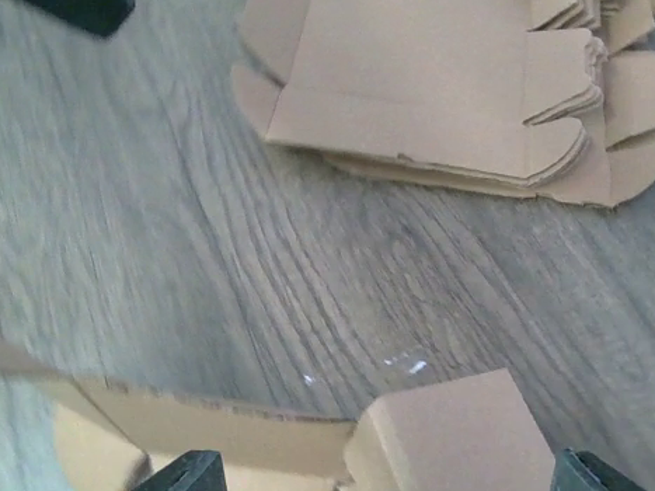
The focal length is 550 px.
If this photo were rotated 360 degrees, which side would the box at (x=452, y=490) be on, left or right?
right
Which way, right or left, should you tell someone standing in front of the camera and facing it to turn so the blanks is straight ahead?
left
